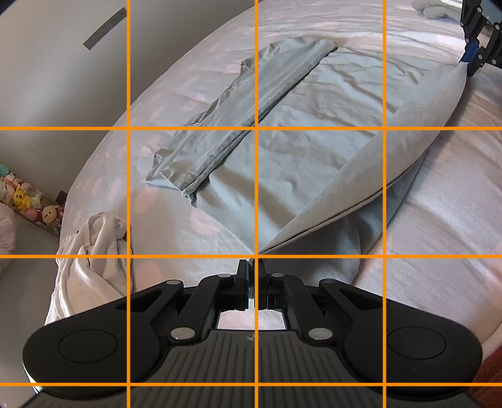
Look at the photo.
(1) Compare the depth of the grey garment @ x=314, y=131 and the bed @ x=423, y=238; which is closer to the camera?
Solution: bed
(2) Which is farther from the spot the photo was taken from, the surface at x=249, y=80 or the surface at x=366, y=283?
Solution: surface at x=249, y=80
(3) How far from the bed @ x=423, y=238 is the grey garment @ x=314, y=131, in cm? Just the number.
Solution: 19
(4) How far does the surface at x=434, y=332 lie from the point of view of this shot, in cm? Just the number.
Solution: 5
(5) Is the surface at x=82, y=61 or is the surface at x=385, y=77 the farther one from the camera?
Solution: surface at x=82, y=61
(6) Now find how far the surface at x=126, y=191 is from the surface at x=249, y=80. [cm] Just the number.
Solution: 37
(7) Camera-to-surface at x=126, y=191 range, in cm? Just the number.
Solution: 49
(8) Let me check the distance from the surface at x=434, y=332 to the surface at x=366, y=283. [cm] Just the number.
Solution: 15
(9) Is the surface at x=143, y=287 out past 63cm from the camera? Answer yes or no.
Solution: no
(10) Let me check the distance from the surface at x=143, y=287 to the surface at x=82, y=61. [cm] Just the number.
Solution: 192
